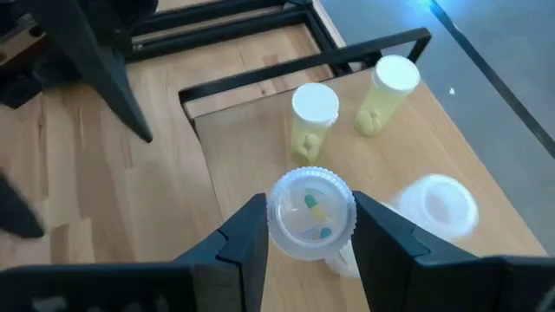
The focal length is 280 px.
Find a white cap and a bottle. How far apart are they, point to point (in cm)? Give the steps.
White cap: at (315, 100), depth ≈ 15.9 cm
Bottle: at (395, 74), depth ≈ 16.7 cm
Difference in the image plane ≈ 5.2 cm
Depth difference = 16.7 − 15.9 = 0.8 cm
Straight-line distance = √(difference in the image plane² + depth difference²) = √(5.2² + 0.8²) = 5.3 cm
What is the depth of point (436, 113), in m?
0.24
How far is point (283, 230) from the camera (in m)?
0.10
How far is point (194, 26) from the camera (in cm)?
45.4
